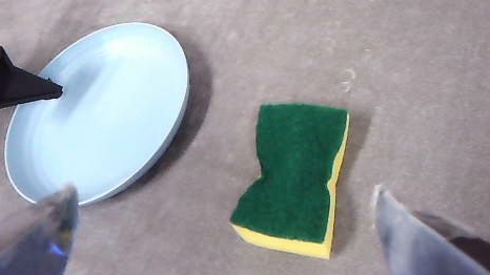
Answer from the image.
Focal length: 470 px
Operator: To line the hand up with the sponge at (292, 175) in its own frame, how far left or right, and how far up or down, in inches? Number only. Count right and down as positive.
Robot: 1.7, 3.4
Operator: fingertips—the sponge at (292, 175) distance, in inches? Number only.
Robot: 7.6
